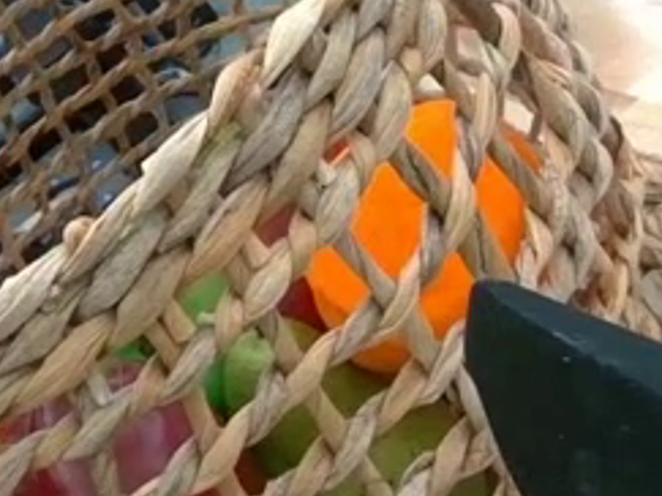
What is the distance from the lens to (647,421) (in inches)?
3.42

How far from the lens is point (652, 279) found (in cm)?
33.9

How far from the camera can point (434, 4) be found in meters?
0.193

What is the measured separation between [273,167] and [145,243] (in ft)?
0.094

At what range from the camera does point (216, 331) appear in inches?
6.36

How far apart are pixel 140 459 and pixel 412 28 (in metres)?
0.103

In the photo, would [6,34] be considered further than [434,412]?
Yes

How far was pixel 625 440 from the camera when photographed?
0.090 metres

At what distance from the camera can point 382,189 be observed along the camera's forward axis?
0.191 meters

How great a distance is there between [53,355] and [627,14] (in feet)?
1.444

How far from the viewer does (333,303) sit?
0.604 feet

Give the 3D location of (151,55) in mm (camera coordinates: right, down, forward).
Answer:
(-87, -93, 416)

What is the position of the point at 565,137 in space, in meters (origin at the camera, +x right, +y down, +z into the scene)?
(0.054, -0.027, 0.230)

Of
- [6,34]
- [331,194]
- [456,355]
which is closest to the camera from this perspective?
[331,194]

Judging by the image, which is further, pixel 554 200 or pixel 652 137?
pixel 652 137

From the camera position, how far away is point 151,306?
0.154 m

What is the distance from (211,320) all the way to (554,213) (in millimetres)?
93

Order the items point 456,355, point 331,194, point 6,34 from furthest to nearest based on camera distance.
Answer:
point 6,34 > point 456,355 > point 331,194

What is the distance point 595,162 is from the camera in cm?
23.5

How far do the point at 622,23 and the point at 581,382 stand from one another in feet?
1.478

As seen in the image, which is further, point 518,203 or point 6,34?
point 6,34

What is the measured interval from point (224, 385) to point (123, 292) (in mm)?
33

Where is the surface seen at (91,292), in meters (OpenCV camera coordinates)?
(-0.041, 0.008, 0.149)
